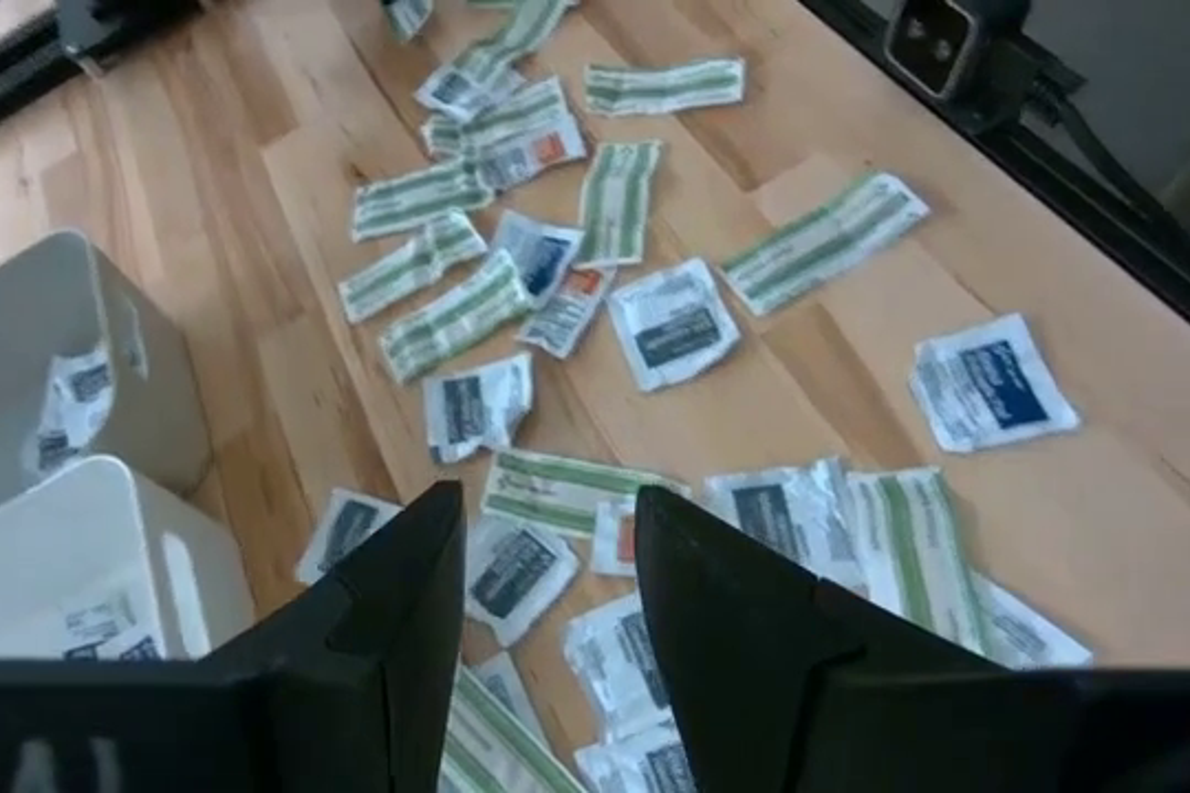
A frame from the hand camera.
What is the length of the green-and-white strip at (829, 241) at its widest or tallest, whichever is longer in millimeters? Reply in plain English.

It's about 89 mm long.

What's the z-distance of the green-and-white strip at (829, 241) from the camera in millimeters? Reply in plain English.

Approximately 328 mm.

